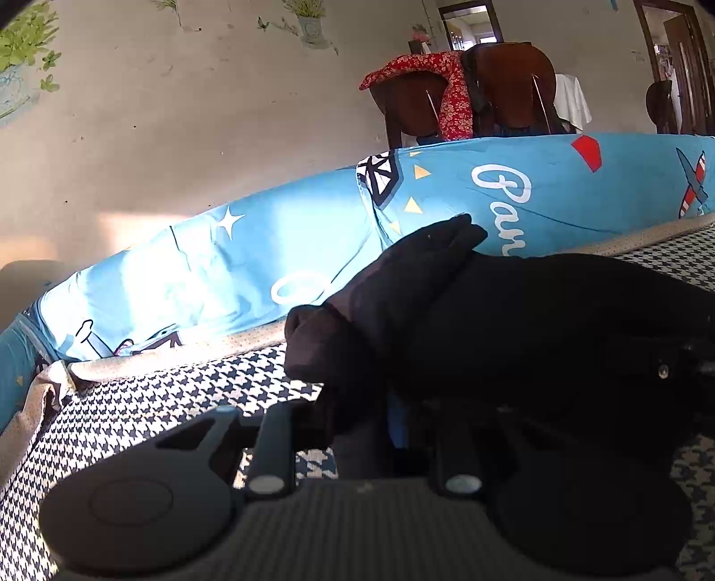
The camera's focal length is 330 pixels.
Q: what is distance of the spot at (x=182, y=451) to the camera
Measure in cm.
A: about 6.6 cm
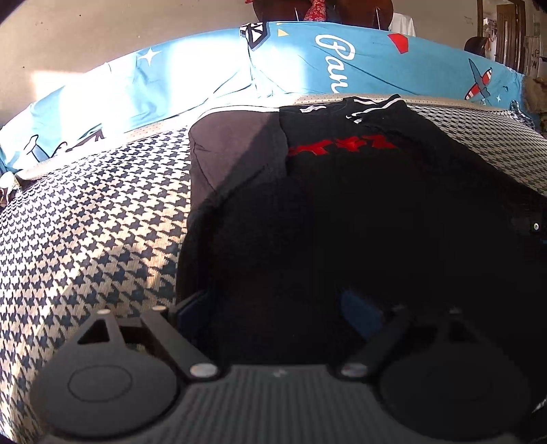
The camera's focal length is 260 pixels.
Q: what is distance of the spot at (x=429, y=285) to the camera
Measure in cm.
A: about 15.2 cm
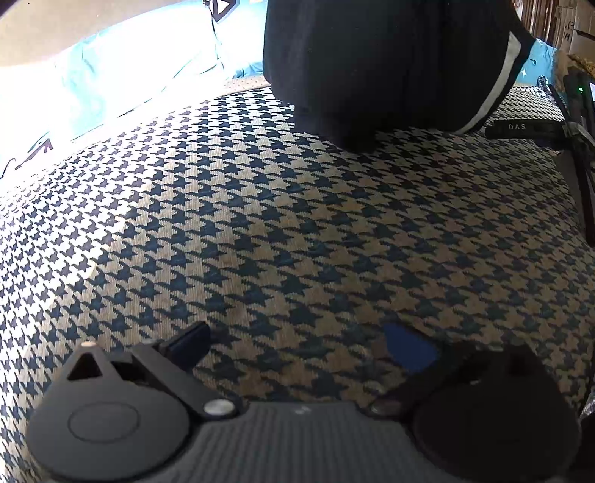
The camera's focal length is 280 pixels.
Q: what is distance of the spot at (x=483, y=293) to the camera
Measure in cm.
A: about 15.3 cm
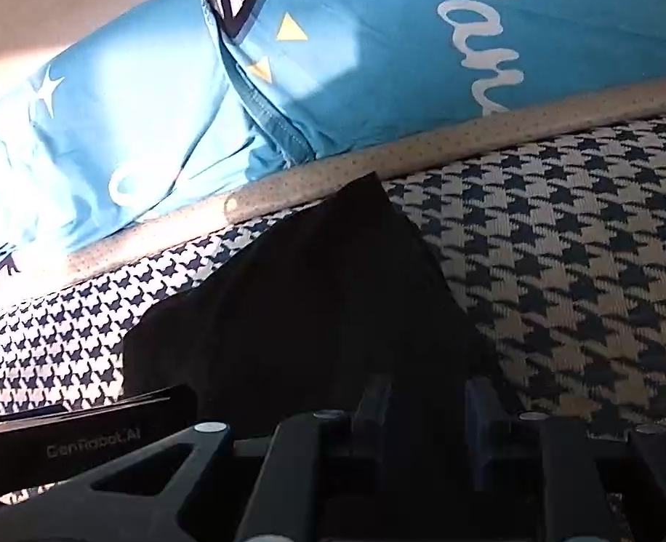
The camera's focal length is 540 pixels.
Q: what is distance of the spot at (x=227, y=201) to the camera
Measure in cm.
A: about 40.4 cm
